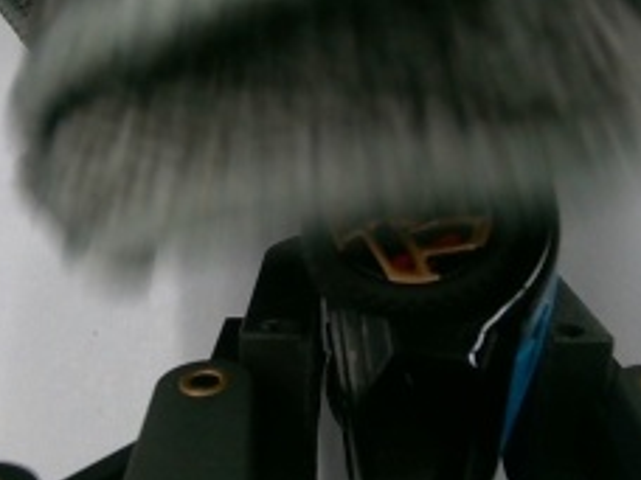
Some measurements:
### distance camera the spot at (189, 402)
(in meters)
0.064 m

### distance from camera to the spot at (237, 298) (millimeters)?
132 mm

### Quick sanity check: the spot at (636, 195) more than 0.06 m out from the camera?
yep

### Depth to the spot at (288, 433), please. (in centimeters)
7.3 cm

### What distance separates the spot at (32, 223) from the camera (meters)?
0.148 m

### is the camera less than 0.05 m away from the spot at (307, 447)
nope

